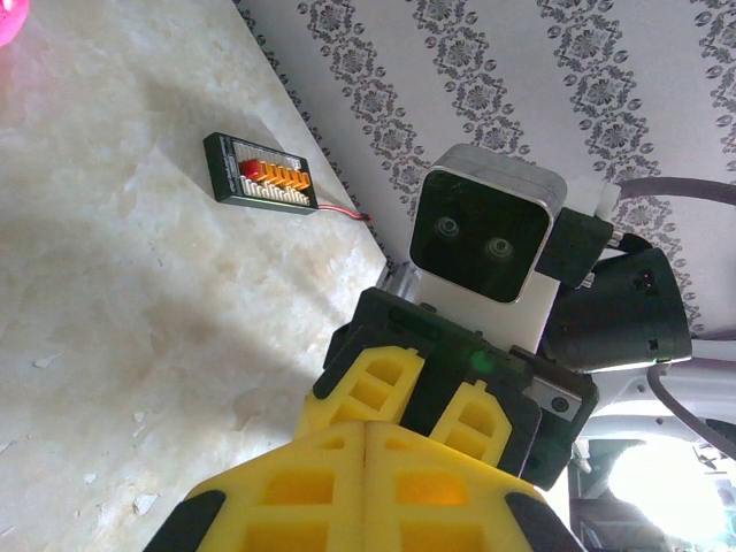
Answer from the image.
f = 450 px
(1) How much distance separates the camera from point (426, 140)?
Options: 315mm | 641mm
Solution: 641mm
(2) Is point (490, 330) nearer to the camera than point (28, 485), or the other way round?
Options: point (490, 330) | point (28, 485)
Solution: point (490, 330)
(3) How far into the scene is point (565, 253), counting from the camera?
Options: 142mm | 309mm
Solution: 142mm
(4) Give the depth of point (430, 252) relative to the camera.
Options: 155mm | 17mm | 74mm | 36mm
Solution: 155mm
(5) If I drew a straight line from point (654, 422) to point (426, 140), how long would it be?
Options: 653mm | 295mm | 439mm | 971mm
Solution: 439mm
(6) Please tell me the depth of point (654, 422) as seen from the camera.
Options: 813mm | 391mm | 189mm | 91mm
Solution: 391mm
